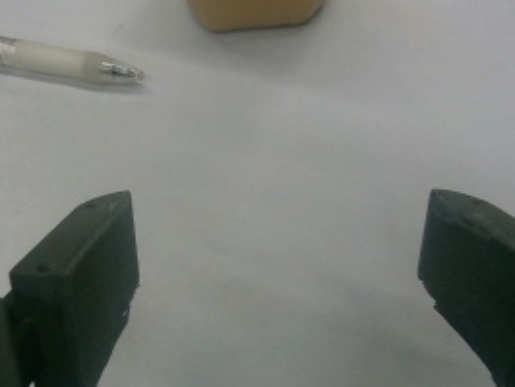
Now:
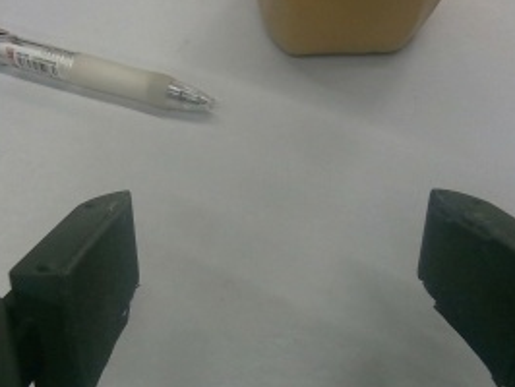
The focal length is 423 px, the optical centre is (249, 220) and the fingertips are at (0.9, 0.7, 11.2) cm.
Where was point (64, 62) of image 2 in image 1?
[7, 49]
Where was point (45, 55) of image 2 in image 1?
out of view
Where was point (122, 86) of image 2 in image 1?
[61, 66]
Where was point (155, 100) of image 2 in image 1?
[91, 76]
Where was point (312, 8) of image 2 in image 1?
out of view
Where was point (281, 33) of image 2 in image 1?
[202, 13]
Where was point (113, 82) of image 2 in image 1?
[52, 63]
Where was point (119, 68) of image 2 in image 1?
[56, 51]
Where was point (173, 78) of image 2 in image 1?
[104, 55]
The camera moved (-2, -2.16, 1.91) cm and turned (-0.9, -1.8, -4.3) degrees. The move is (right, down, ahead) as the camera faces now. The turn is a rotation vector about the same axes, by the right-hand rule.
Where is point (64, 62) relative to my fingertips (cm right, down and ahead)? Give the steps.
Same point in image 1: (7, 49)
Lens distortion: small
Without the rotation = (7, 49) rotated by (0.9, 1.8, 4.3) degrees = (36, 27)
Parallax in y = 27 - 62 = -35 px
Pixels from centre = 27 - 220 = -193 px
Depth = (focal length · move down - pixels from centre · move ahead) / parallax = (423 · (-2.16) - (-193) · 1.91) / (-35) = (-913.68 - (-368.63)) / (-35) = -545.05 / (-35) = 15.6 cm
Right of the camera = (x - centre x) · depth / focal length = (64 - 249) · 15.6 / 423 = -6.8 cm
Down from the camera = (y - centre y) · depth / focal length = (62 - 220) · 15.6 / 423 = -5.8 cm
Offset = (right, down, depth) - fingertips = (-6.8, -5.8, 15.6) - (0.9, 0.7, 11.2) = (-7.7, -6.5, 4.4) cm
Would closing now pinch that exact spot? no
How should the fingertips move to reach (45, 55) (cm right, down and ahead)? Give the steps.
Same point in image 1: out of view, so can't triangulate
Depth ≈ 15.5 cm
Right of the camera = (x - centre x) · depth / focal length = (45 - 249) · 15.5 / 423 = -7.5 cm
Down from the camera = (y - centre y) · depth / focal length = (55 - 220) · 15.5 / 423 = -6.0 cm
Offset = (right, down, depth) - fingertips = (-7.5, -6.0, 15.5) - (0.9, 0.7, 11.2) = (-8.4, -6.7, 4.3) cm
Would closing now pinch that exact spot? no
